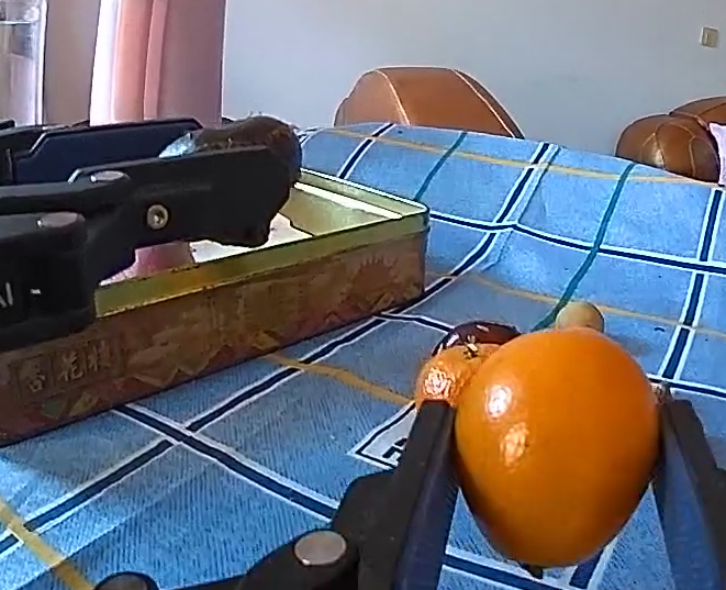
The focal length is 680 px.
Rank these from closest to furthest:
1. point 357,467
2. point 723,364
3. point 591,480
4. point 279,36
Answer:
point 591,480 < point 357,467 < point 723,364 < point 279,36

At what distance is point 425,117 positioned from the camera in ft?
4.878

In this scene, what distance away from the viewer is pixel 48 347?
248mm

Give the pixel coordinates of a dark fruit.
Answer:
[478,336]

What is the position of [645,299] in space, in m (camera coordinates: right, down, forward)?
(0.177, 0.004, 0.400)

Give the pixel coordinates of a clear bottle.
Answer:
(13, 40)

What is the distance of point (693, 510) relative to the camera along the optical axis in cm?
8.1

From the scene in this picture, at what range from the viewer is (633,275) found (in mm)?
423

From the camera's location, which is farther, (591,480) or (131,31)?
(131,31)

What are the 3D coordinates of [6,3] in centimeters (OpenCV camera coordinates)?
(-31.2, -22.2, 46.6)

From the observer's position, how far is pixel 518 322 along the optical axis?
375 mm

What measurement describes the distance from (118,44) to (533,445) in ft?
1.674

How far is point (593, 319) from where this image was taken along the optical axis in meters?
0.338

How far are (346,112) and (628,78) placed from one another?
1381 mm

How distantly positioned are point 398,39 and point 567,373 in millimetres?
2652

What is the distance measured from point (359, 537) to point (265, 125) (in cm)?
11.5

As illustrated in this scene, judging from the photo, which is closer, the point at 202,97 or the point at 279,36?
the point at 202,97

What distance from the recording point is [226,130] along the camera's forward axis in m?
0.167

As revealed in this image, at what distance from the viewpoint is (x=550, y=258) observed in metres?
0.448
